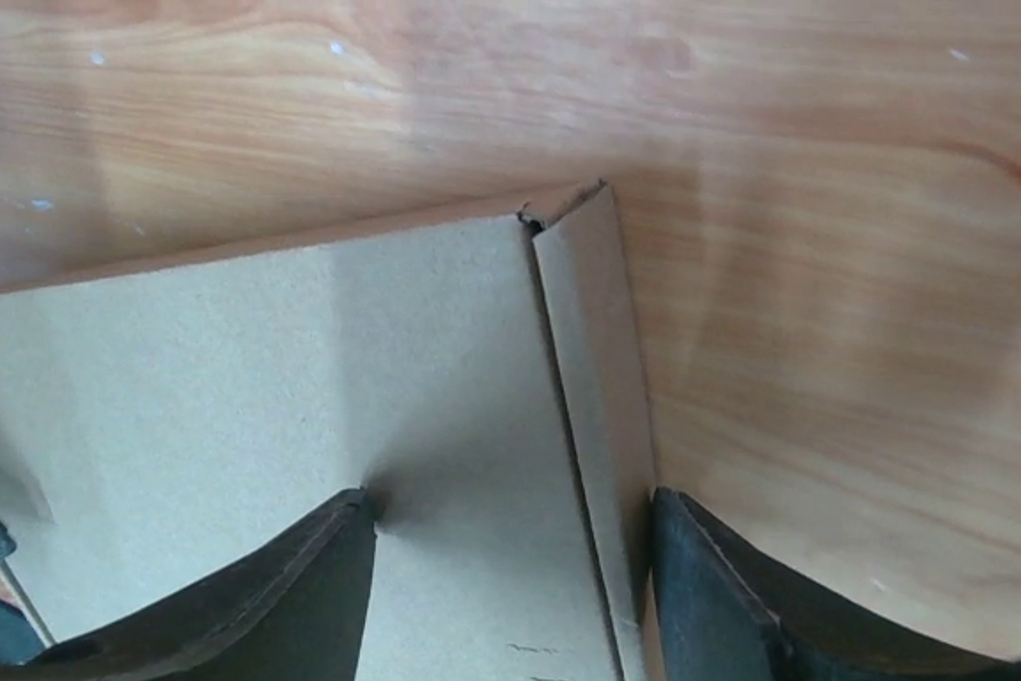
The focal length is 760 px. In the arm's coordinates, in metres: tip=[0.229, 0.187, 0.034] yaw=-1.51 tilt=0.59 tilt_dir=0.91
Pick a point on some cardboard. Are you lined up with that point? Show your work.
Cardboard: at (142, 403)
Where the gripper would land: (477, 509)
Gap right in the image ≈ -0.074 m
Gap up in the image ≈ 0.014 m
Image right, in the arm's axes = (cos(yaw), sin(yaw)) = (cos(-1.51), sin(-1.51)) = (0.061, -0.998)
Image up, in the arm's axes = (-sin(yaw), cos(yaw)) = (0.998, 0.061)
Move = gap right · image right + gap up · image up = -0.074 · (0.061, -0.998) + 0.014 · (0.998, 0.061) = (0.009, 0.075) m
New position = tip + move = (0.229, 0.187) + (0.009, 0.075) = (0.238, 0.262) m
Length of the move = √(0.009² + 0.075²) = 0.076 m
Lined up (within 0.02 m)? 0.076 ≥ 0.02, so no
